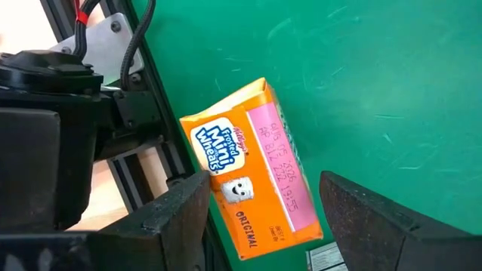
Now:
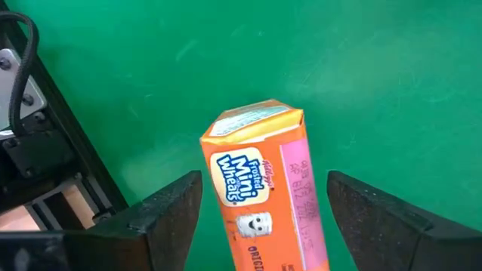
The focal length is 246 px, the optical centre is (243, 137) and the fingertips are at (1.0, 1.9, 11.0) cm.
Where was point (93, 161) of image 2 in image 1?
[172, 128]
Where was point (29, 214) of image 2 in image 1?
[110, 170]
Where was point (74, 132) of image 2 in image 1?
[160, 97]
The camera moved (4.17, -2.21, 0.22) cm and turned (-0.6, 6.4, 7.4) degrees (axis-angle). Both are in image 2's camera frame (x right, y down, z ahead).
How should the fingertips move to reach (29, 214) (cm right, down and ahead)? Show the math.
Same point in image 1: (110, 170)
Lens distortion: small
With the camera's turn undone = (110, 170) rotated by (0.6, -6.4, -7.4) degrees = (78, 189)
Parallax in x = 78 - 29 = 49 px
Pixels from centre = 78 - 243 = -165 px
Depth = (focal length * move right - pixels from centre * move ahead) / parallax = (246 * 4.17 - (-165) * 0.22) / 49 = (1025.82 - (-36.3)) / 49 = 1062.12 / 49 = 21.7 cm
Right of the camera ~ -19.1 cm
Down from the camera ~ 6.9 cm
Offset = (right, down, depth) - fingertips = (-19.1, 6.9, 21.7) - (1.0, 1.9, 11.0) = (-20.1, 5.0, 10.7) cm
Would closing now pinch that exact spot? no
